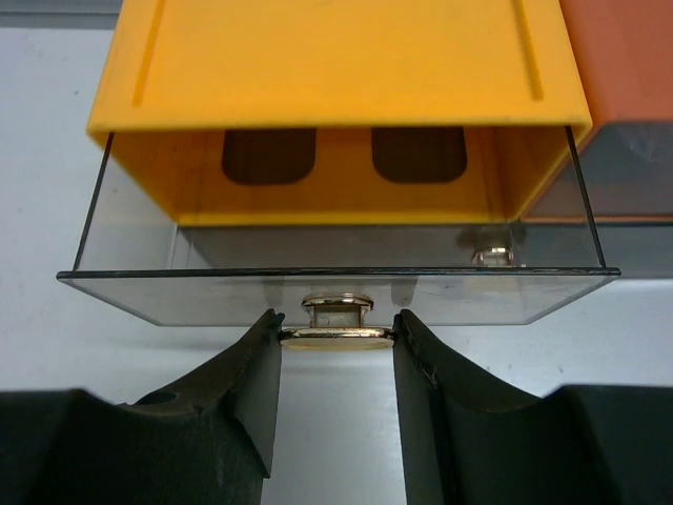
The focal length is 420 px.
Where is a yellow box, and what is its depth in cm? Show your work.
Location: (197, 71)
Edges: (93, 112), (588, 112)
Apparent size = 588 - 93 = 495 px
Physical size ~ 15.5 cm
Depth = focal length * physical size / apparent size = 420 * 15.5 / 495 = 13.2 cm
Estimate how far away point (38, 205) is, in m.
0.295
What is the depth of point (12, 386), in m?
0.247
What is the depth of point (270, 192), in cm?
20.0
